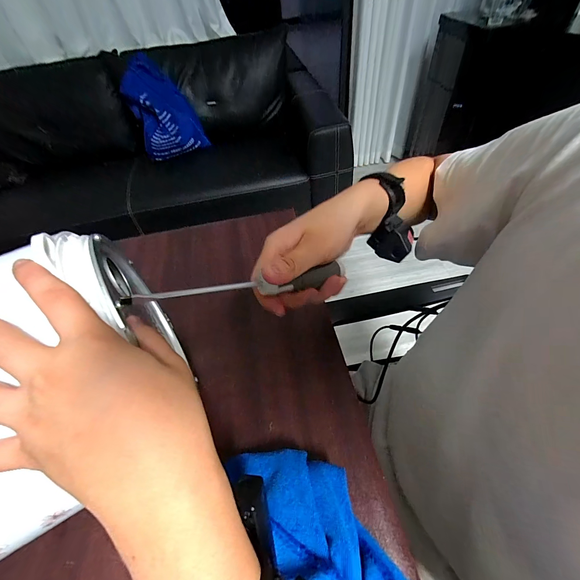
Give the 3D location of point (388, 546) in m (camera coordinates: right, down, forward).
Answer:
(0.083, 0.215, 0.239)

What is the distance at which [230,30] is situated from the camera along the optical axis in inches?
56.84

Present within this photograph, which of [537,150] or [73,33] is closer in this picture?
[537,150]

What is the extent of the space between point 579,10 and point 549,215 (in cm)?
182.7

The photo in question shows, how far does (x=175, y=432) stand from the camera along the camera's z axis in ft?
0.455

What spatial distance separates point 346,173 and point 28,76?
1.563 m

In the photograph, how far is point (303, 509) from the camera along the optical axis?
0.224 metres

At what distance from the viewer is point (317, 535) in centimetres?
21.1

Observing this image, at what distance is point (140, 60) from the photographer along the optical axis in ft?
4.389

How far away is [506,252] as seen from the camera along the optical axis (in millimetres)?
233

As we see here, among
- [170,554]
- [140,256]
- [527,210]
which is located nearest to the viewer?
[170,554]

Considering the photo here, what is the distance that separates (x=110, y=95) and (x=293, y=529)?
73.86 inches

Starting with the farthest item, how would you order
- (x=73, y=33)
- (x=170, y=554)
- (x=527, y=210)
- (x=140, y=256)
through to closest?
(x=73, y=33)
(x=140, y=256)
(x=527, y=210)
(x=170, y=554)

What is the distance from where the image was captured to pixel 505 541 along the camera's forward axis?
21.6cm

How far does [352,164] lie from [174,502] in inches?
59.13

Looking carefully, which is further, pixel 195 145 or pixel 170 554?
pixel 195 145

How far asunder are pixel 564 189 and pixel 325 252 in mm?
164

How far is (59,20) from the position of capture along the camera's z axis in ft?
4.364

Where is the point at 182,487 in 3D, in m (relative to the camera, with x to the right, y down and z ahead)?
(-0.048, 0.089, 0.129)

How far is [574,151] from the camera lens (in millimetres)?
188

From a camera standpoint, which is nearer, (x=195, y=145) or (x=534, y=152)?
(x=534, y=152)

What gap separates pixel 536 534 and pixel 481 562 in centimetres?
10.2

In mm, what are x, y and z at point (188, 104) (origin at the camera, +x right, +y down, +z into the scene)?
(-503, -924, 1422)
